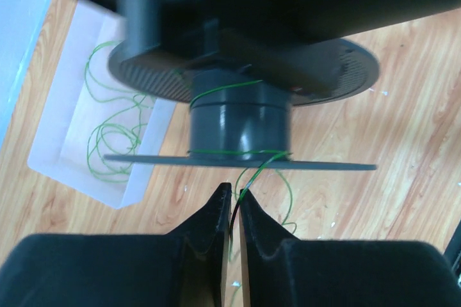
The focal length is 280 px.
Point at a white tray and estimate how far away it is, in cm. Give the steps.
Pixel: (73, 113)
Edge pixels: (50, 88), (166, 127)
Size in pixels = √((166 - 50)² + (127 - 88)²) = 122 px
Real size ≈ 18.3 cm
Distance = focal length · real size / size in pixels = 280 · 18.3 / 122 = 42.0 cm
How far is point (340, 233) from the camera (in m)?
0.377
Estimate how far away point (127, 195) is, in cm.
38.8
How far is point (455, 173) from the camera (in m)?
0.348
